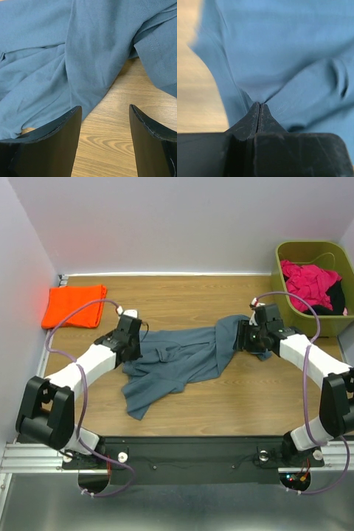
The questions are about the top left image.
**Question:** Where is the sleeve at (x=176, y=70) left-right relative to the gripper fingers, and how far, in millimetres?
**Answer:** Right: 81 mm

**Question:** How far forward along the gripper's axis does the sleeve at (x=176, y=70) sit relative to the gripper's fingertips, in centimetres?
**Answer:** 4.2 cm

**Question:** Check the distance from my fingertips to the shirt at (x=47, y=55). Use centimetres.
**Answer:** 15.4 cm

